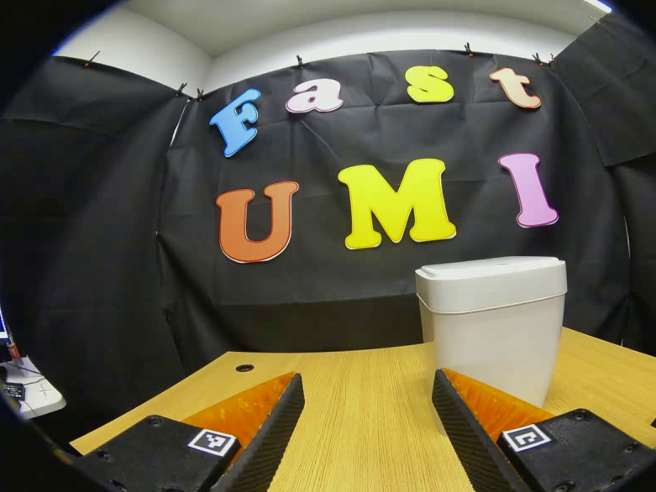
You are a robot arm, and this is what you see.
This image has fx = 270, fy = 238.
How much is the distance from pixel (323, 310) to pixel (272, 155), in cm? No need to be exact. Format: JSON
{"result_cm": 60}

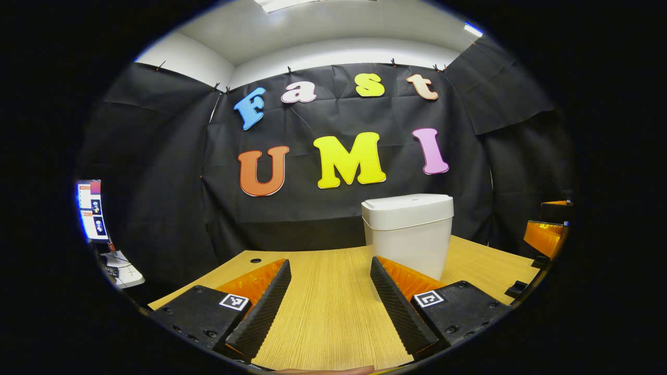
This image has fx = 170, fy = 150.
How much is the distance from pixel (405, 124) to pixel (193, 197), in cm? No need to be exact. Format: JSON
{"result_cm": 122}

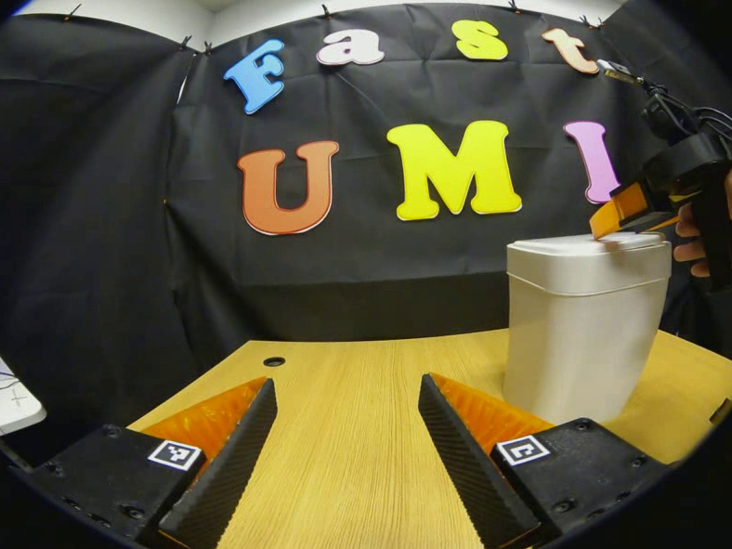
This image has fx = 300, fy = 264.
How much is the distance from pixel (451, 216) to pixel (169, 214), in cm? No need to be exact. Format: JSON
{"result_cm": 78}

